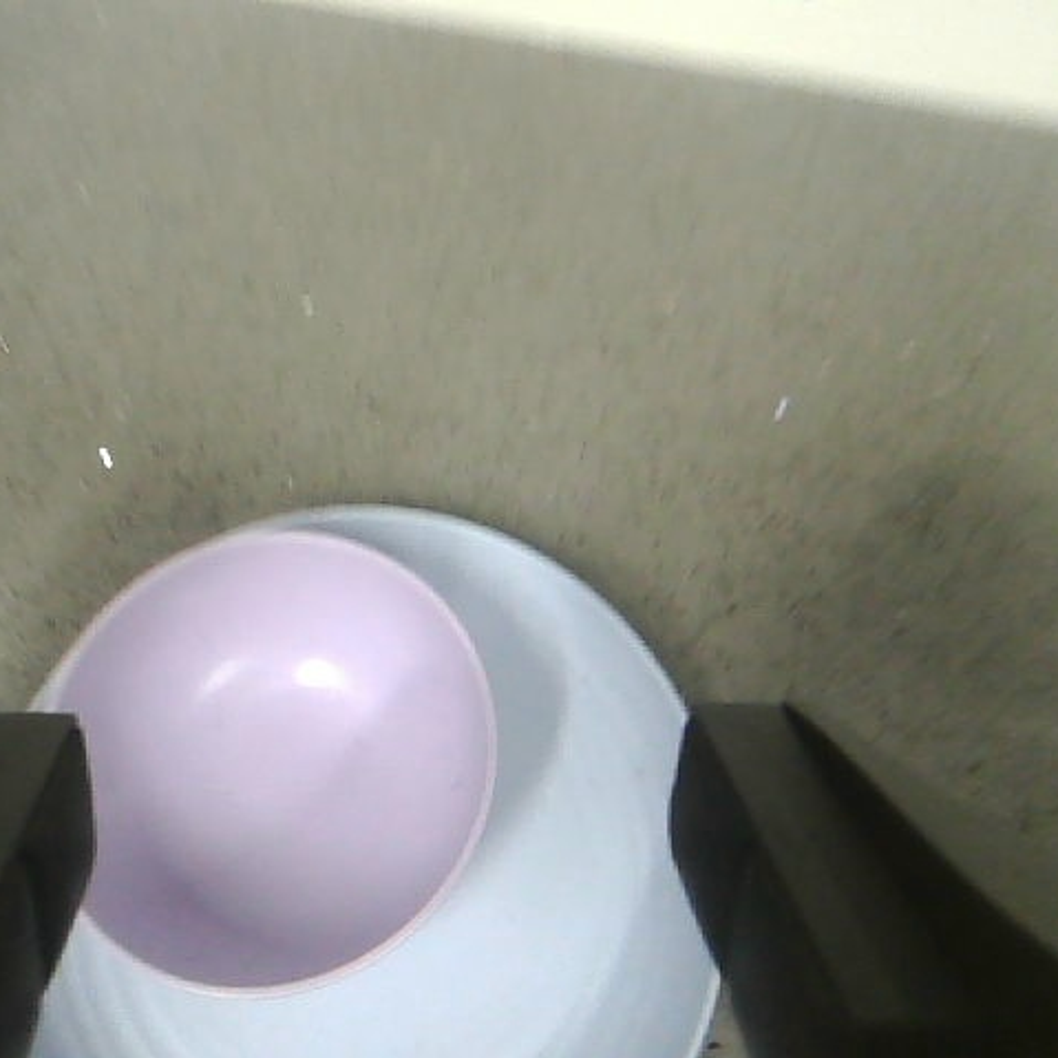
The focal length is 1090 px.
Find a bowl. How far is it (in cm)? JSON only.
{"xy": [279, 696], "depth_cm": 36.3}
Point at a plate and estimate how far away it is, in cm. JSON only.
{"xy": [564, 950], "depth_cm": 32.6}
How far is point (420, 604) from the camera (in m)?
0.332
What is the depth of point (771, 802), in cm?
9.5
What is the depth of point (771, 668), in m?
0.372
